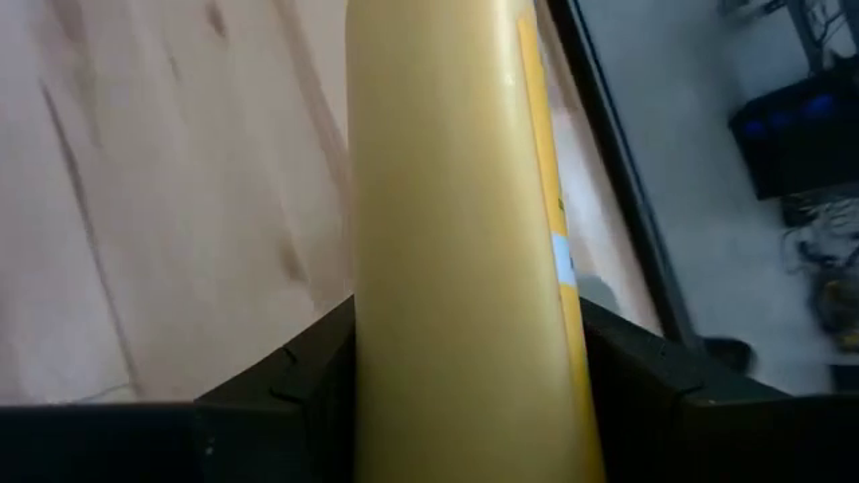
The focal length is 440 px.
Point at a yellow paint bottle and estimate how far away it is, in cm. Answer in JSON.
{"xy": [475, 415], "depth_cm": 6.8}
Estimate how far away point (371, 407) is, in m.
0.07
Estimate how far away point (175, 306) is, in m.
0.21
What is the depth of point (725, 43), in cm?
236.8
